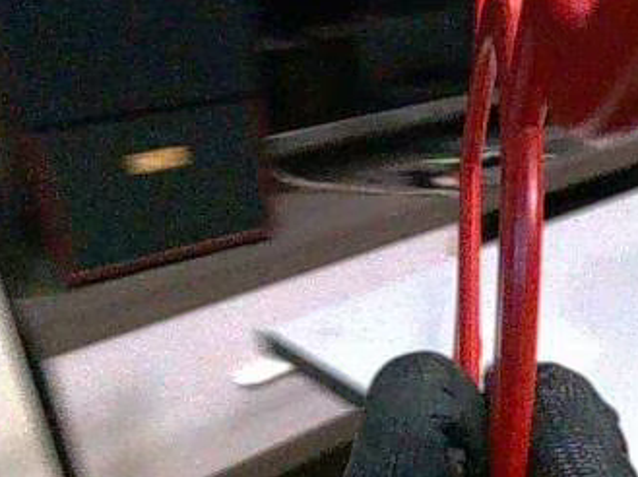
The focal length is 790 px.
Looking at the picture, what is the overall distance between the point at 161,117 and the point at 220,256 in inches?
6.21

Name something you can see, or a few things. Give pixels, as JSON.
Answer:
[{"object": "red hanger", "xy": [505, 245]}]

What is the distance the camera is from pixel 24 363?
0.77 m

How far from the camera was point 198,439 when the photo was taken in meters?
0.89

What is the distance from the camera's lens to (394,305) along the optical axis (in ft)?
1.49

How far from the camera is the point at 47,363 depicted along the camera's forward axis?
2.596 ft

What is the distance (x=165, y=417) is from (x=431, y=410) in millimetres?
827

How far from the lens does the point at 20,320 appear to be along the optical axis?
0.78 m

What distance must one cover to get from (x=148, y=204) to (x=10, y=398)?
0.23 meters

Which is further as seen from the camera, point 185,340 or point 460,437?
point 185,340

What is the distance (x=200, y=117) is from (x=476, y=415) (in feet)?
2.61

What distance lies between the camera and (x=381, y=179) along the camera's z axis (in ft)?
3.54

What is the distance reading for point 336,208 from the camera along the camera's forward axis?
98.7 centimetres

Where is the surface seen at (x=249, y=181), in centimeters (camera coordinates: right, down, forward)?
(-7.4, -6.0, 88.1)

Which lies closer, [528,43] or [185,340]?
[528,43]

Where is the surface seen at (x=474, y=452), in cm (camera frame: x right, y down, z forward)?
(1.4, 2.0, 7.0)

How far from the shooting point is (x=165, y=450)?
86.8 centimetres
